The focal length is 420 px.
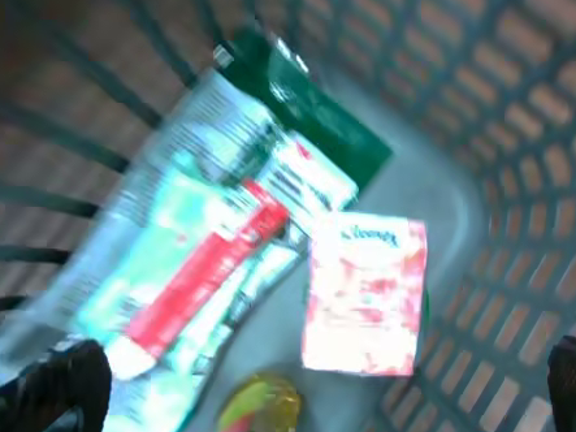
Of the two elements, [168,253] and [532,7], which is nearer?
[532,7]

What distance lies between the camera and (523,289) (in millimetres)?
221

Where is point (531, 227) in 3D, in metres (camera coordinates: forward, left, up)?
(0.241, -0.148, -0.007)

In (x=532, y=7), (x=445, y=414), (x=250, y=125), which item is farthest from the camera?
(x=250, y=125)

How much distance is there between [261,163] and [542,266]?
18.3 centimetres

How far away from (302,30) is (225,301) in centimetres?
17.8

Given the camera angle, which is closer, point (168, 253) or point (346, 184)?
point (168, 253)

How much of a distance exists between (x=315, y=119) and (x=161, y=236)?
126mm

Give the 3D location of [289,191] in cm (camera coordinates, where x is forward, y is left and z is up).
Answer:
(28.6, -0.2, 1.6)

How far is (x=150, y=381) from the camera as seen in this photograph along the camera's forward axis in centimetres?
28.5

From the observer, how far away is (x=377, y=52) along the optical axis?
0.796 ft

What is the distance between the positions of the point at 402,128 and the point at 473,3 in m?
0.130

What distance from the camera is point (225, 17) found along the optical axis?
25.7 cm

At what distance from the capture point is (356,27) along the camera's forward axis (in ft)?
0.771

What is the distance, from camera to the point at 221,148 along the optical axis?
28.5 cm

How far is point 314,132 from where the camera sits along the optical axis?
0.292 m

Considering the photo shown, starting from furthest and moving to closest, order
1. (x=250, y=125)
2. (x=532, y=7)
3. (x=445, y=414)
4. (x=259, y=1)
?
(x=250, y=125), (x=259, y=1), (x=445, y=414), (x=532, y=7)

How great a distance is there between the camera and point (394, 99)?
0.275 m

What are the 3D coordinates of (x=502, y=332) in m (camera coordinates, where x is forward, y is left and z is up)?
(0.216, -0.116, -0.063)

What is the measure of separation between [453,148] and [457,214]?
0.160ft

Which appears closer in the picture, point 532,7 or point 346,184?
point 532,7

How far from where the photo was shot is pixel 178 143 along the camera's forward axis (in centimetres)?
27.9

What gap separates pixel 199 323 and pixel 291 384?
7.9 cm
